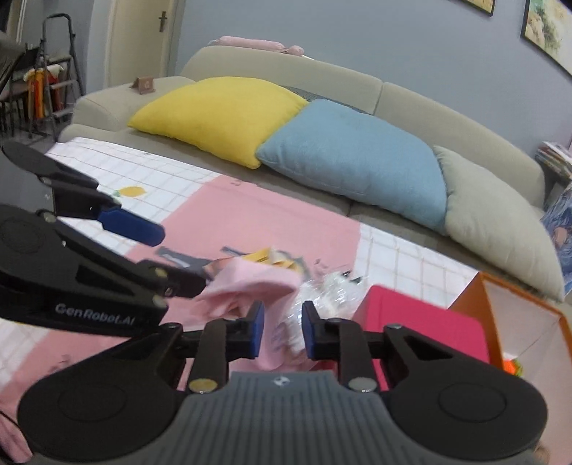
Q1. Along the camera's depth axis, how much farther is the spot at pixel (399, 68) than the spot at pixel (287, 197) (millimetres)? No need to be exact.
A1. 547 millimetres

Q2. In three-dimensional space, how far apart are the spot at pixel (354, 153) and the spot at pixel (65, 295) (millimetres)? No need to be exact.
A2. 547 millimetres

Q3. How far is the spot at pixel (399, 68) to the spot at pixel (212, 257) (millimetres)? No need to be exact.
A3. 1268 millimetres

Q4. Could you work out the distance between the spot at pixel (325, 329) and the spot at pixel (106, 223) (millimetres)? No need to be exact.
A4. 134 millimetres

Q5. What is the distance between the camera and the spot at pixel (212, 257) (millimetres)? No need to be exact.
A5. 353 millimetres

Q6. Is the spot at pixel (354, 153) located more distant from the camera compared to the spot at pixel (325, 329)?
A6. Yes

